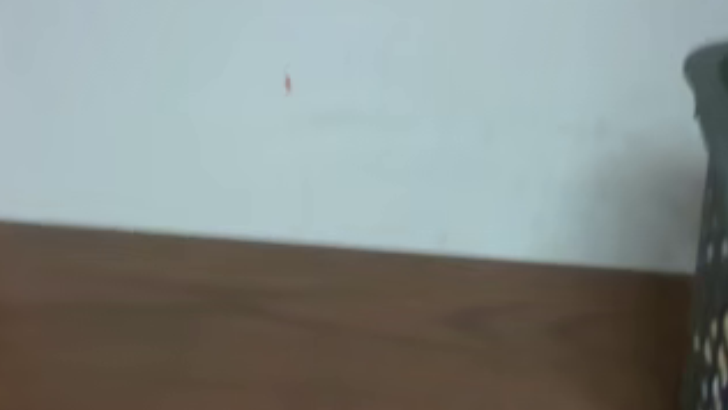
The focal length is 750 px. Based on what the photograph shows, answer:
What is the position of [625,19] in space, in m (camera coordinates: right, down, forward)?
(0.215, -0.153, 0.596)

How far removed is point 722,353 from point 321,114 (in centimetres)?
43.2

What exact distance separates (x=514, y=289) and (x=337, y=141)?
0.702ft

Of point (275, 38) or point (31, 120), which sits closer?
point (275, 38)

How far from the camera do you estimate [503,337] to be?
24.78 inches

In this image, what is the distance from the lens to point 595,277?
69.6 cm

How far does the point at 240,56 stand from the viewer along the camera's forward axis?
687mm

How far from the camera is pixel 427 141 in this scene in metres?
0.688

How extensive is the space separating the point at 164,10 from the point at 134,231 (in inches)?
9.29

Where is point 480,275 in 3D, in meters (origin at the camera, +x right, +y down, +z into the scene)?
(0.113, 0.067, 0.708)

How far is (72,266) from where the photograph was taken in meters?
0.752

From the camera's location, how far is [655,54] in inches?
23.76

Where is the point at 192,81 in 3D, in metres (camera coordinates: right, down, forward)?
(-0.149, -0.109, 0.708)

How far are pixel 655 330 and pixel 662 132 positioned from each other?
17.6 centimetres

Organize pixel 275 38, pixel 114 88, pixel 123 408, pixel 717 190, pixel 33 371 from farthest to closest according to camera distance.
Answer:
pixel 114 88
pixel 275 38
pixel 33 371
pixel 123 408
pixel 717 190

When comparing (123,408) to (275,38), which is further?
(275,38)

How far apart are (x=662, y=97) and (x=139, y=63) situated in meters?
0.462

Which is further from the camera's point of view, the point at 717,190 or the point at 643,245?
the point at 643,245

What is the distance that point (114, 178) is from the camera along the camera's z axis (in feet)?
2.552

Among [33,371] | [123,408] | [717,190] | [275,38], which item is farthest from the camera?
[275,38]

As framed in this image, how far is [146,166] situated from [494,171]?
0.335m

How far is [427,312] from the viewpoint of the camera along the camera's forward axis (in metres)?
0.663

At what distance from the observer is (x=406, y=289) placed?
695 mm
